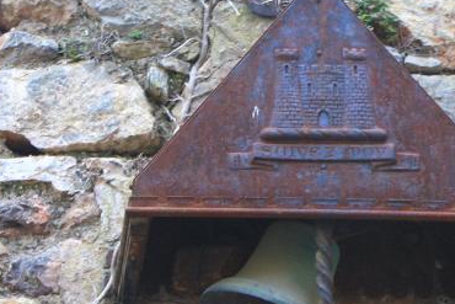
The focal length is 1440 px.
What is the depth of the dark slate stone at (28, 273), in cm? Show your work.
Opposite edges: (3, 274), (58, 274)
Physical span ≈ 10.2 cm
Span in the image = 58 - 3 = 55 px
Distance from the camera = focal length × physical span / span in the image = 1440 × 10.2 / 55 = 267.1 cm
